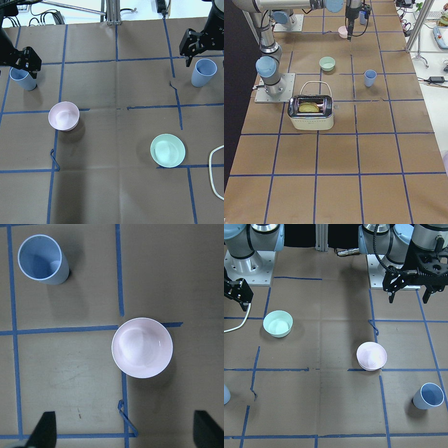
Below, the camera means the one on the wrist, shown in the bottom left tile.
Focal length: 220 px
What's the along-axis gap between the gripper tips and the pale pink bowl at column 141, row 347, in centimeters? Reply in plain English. The approach-axis offset between the TCP and the pale pink bowl at column 141, row 347 is 32.3 cm.
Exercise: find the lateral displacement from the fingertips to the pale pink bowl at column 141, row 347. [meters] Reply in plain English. The sideways correction needed to align the end effector with the pale pink bowl at column 141, row 347 is 0.059 m right.
